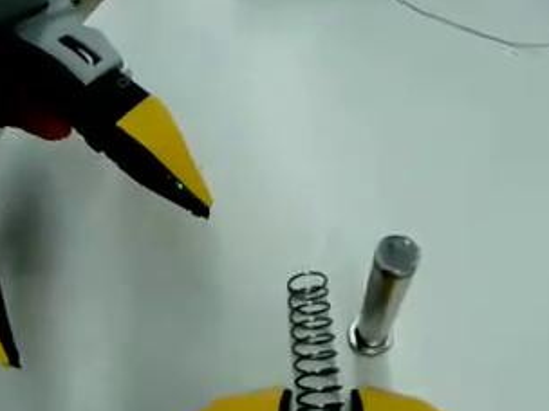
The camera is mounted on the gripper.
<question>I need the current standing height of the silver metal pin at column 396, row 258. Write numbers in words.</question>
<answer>Six centimetres</answer>
